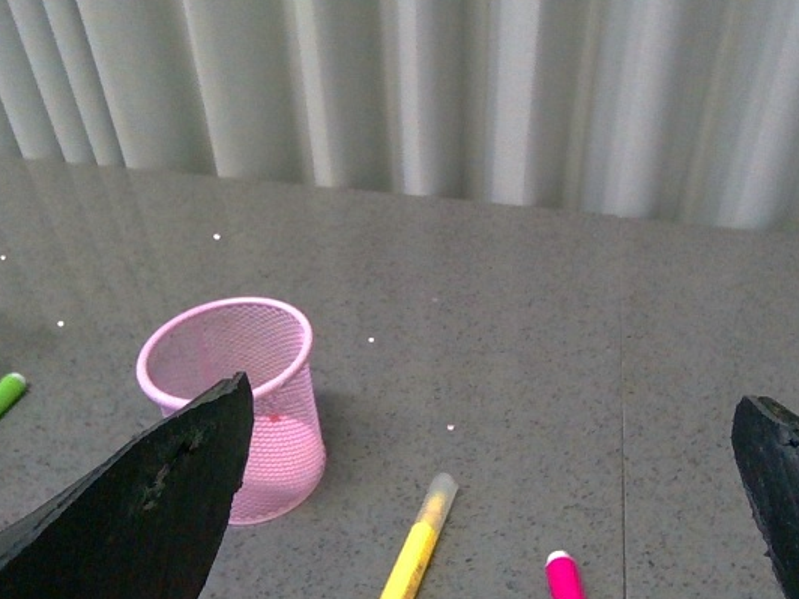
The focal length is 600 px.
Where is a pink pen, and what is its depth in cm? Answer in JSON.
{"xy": [560, 566], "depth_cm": 30.1}
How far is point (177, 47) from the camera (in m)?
0.696
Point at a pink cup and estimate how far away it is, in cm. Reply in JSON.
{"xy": [260, 337], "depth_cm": 35.1}
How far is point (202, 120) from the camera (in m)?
0.738
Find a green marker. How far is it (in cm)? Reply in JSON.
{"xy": [6, 392], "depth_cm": 41.0}
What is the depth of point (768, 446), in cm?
9.0
